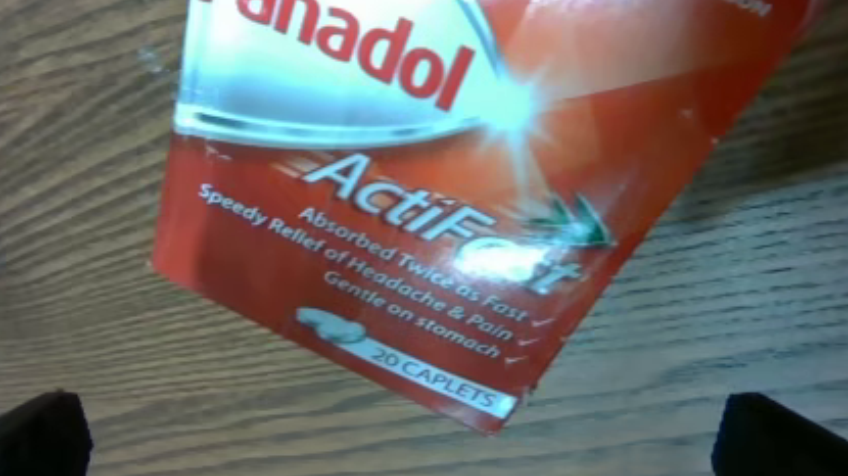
### From the tips of the fingers, how far forward along the approach axis is the red Panadol box at <501, 17>? Tell me briefly.
0.005m.

### To aim at the red Panadol box at <501, 17>, where should the TCP go, across and up or down? Tell me briefly.
You'd go 0.013m to the right and 0.057m up.

